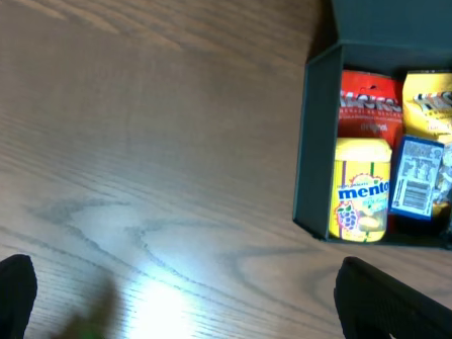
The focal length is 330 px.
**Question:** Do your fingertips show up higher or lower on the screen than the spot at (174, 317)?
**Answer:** Higher.

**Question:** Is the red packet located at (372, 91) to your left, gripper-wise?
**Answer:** No.

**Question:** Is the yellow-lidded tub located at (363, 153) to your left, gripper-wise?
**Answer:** No.

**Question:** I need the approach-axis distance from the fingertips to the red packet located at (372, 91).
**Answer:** 269 mm.

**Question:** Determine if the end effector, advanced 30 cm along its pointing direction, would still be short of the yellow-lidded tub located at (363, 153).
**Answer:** No.

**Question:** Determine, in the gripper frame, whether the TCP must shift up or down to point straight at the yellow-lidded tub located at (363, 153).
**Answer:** Down.

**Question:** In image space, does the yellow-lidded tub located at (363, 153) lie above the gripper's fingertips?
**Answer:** Yes.

